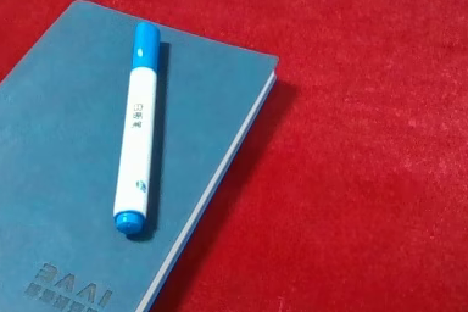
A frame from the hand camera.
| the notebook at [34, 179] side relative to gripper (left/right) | Left |
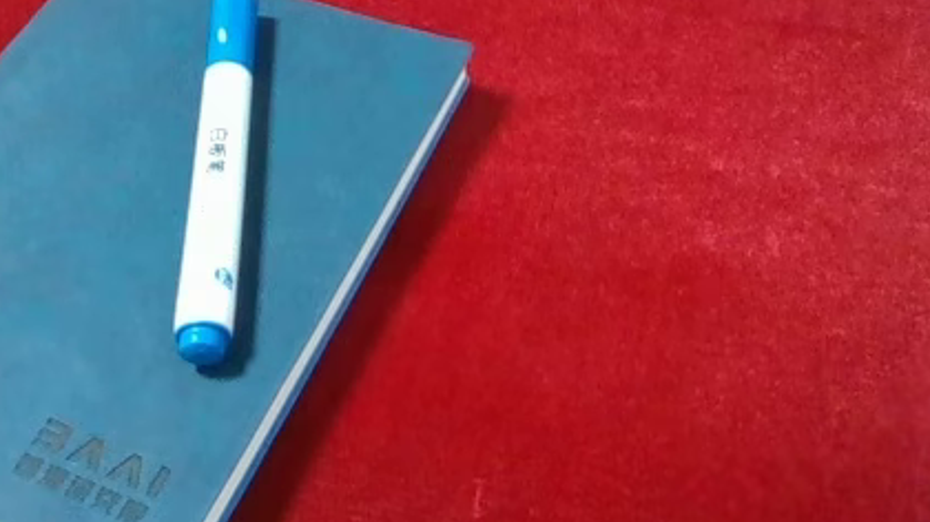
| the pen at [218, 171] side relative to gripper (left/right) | Left |
